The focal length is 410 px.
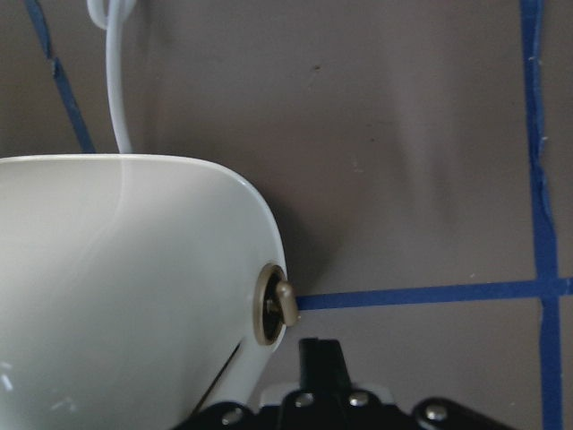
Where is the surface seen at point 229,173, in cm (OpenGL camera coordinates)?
(-3.1, 1.9, -20.6)

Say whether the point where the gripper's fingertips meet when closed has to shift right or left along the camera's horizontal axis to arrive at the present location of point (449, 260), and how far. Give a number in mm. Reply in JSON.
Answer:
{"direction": "right", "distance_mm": 71}

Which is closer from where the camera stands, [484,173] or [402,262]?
[484,173]

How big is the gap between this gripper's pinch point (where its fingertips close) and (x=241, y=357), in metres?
0.034

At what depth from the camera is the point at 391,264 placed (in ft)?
0.738

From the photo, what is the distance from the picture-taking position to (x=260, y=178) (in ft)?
0.749

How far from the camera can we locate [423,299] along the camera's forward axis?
0.227m

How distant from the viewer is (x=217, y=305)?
16.0cm

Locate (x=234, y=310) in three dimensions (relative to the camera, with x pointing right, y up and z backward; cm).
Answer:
(-2.4, -4.0, -17.0)

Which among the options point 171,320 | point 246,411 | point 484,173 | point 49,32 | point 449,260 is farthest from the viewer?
point 49,32

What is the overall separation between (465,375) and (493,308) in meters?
0.048

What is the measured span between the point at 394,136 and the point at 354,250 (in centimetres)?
6.6

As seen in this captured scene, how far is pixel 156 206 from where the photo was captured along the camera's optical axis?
16.3 cm

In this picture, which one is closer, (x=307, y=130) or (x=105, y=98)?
(x=307, y=130)

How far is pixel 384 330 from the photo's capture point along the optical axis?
0.241 metres

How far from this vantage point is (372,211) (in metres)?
0.217

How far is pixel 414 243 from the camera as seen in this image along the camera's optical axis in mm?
217

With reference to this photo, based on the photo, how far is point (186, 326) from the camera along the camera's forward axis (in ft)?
0.473

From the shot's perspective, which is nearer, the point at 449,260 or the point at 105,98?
the point at 449,260

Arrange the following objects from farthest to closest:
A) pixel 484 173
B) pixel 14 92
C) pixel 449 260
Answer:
pixel 14 92, pixel 449 260, pixel 484 173

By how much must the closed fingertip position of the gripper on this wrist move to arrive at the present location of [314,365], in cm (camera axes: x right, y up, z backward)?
(-0.3, 1.0, 2.4)

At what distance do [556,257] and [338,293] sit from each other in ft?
0.366

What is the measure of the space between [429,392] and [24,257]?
225 millimetres

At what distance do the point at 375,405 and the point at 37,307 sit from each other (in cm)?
9.7

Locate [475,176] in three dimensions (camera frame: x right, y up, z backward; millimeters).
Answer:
(87, 17, -196)

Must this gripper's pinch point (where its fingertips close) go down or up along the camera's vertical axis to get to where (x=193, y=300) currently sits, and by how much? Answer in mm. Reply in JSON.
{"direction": "up", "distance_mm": 28}
